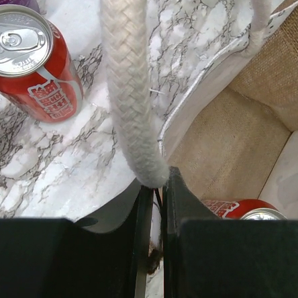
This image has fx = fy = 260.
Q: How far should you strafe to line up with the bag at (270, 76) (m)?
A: Maybe 0.102 m right.
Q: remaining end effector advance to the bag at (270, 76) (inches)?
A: About 4.9 in, forward only.
